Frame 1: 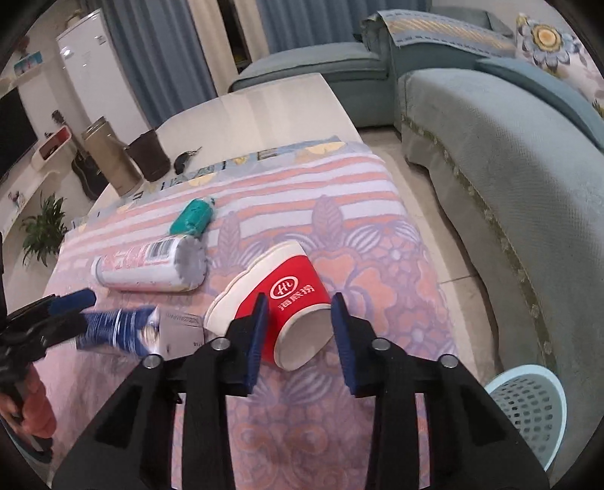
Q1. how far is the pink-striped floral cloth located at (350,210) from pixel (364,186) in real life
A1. Approximately 0.042 metres.

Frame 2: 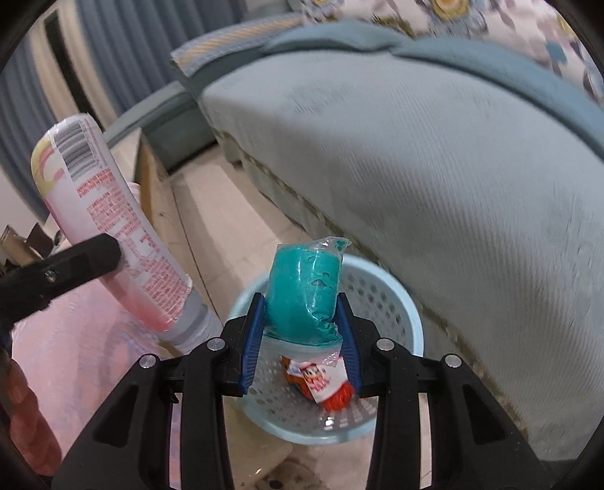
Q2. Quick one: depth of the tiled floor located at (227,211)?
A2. Depth: 0.867 metres.

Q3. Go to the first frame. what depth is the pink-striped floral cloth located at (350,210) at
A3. Somewhere near 0.212 metres.

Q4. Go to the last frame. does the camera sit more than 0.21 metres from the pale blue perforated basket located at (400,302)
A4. yes

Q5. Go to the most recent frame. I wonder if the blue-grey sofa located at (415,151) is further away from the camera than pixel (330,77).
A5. no

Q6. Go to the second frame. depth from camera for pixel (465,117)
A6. About 0.220 metres from the camera.

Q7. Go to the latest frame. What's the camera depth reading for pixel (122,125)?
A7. It's about 0.913 metres away.

